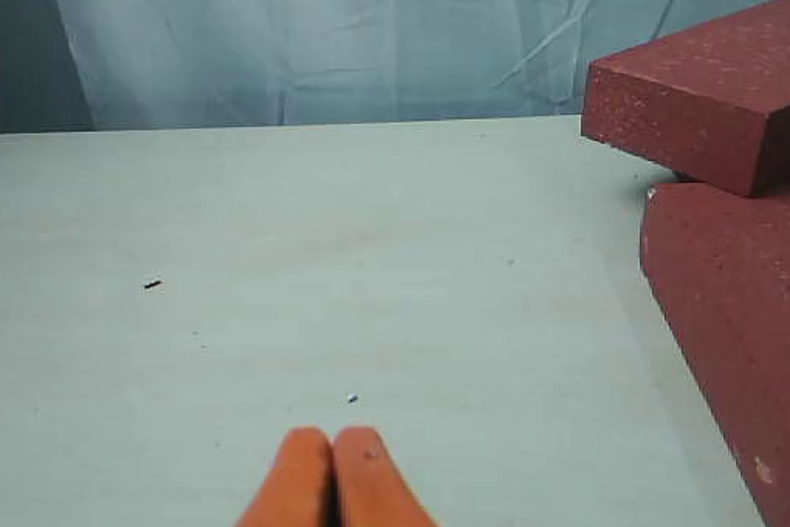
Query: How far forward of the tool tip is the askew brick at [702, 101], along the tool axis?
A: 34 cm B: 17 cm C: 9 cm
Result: A
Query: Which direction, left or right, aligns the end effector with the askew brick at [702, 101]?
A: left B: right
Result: B
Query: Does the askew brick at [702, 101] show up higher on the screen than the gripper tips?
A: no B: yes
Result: B
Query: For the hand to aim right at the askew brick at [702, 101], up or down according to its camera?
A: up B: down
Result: A
